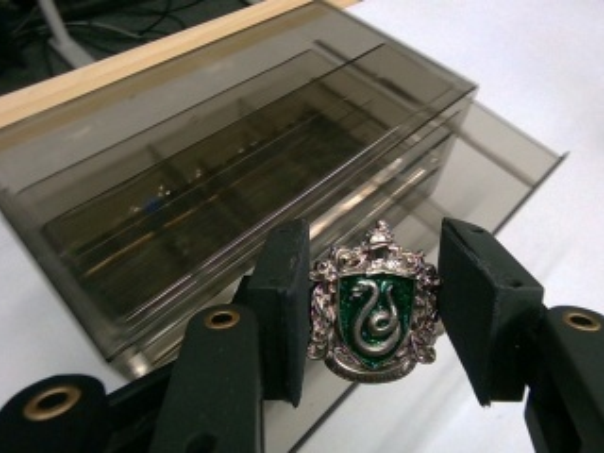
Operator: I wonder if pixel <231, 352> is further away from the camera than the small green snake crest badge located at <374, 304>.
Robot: No
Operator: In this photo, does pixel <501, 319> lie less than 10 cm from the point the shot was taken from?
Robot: Yes
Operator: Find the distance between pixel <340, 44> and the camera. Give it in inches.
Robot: About 11.4 in
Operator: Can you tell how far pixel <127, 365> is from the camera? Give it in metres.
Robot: About 0.151 m
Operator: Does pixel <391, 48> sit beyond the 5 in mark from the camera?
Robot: Yes
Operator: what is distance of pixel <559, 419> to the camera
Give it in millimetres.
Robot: About 60 mm
